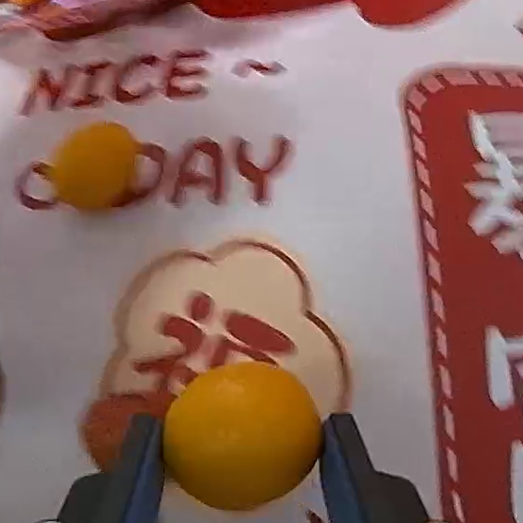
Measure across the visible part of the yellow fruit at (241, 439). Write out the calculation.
Real size ≈ 2.9 cm
Edge pixels: (211, 370), (269, 500)
Size in pixels = √((269 − 211)² + (500 − 370)²) = 142 px
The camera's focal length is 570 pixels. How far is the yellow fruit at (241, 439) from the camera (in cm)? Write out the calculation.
Depth = focal length × real size / size in pixels = 570 × 2.9 / 142 = 11.6 cm
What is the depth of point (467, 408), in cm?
16.4
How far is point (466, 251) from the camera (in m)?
0.187
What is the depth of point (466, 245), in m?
0.188
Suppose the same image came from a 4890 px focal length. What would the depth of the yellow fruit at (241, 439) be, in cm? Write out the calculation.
Depth = focal length × real size / size in pixels = 4890 × 2.9 / 142 = 99.9 cm
